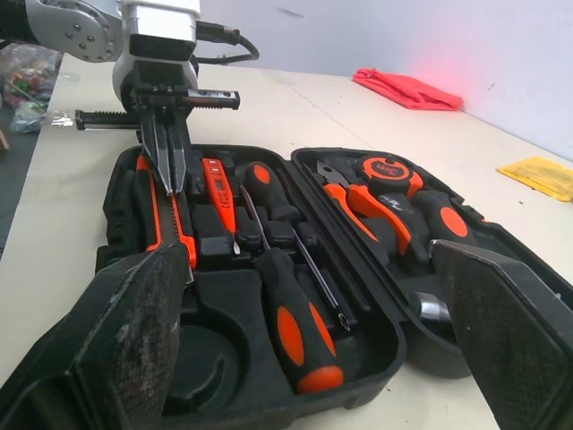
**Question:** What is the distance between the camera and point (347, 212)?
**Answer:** 12 inches

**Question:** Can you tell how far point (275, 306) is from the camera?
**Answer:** 8 inches

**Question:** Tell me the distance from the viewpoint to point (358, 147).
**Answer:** 20 inches

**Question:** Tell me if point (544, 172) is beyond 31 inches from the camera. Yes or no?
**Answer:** no

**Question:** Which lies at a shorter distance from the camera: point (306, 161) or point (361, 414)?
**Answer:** point (361, 414)

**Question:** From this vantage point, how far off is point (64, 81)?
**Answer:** 20 inches

